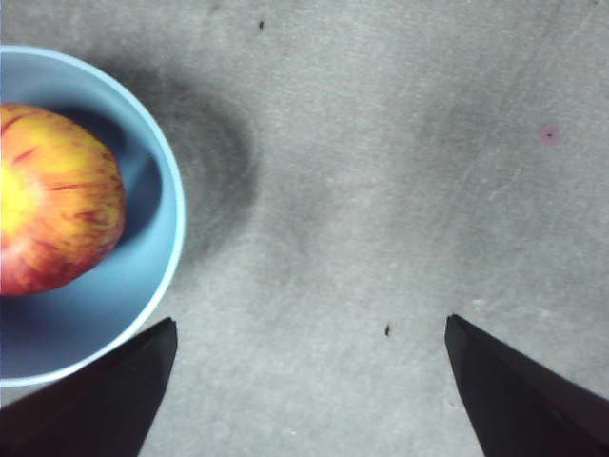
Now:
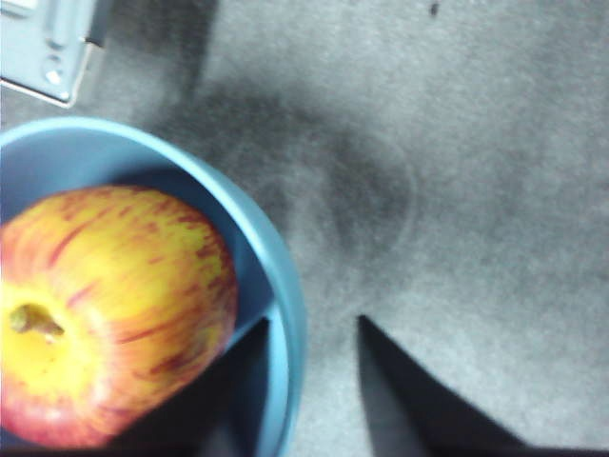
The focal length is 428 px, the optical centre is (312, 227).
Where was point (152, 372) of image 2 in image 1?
[75, 217]
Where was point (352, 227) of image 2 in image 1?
[214, 162]
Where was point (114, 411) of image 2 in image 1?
[44, 244]
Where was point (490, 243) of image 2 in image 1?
[303, 169]
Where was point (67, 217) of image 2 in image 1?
[9, 110]
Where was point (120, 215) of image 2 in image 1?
[47, 116]
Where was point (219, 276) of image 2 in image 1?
[116, 176]
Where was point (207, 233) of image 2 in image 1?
[107, 149]
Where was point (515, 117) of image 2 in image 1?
[312, 92]
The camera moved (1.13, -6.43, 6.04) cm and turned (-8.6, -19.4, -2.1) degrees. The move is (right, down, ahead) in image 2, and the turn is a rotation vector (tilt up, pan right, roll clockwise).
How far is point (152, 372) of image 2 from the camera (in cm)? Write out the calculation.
Match in image 1: (75, 217)
Lens distortion: small
Corrected for the turn = (75, 217) rotated by (8.6, 19.4, 2.1) degrees = (239, 151)
Shift in y = 151 - 372 = -221 px
Pixels from centre = 151 - 227 = -76 px
Depth = (focal length · move down - pixels from centre · move ahead) / shift = (428 · (-6.43) - (-76) · 6.04) / (-221) = (-2752.04 - (-459.04)) / (-221) = -2293 / (-221) = 10.4 cm
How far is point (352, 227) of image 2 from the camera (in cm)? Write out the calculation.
Match in image 1: (214, 162)
Lens distortion: small
Corrected for the turn = (214, 162) rotated by (8.6, 19.4, 2.1) degrees = (364, 95)
Shift in y = 95 - 227 = -132 px
Pixels from centre = 95 - 227 = -132 px
Depth = (focal length · move down - pixels from centre · move ahead) / shift = (428 · (-6.43) - (-132) · 6.04) / (-132) = (-2752.04 - (-797.28)) / (-132) = -1954.76 / (-132) = 14.8 cm
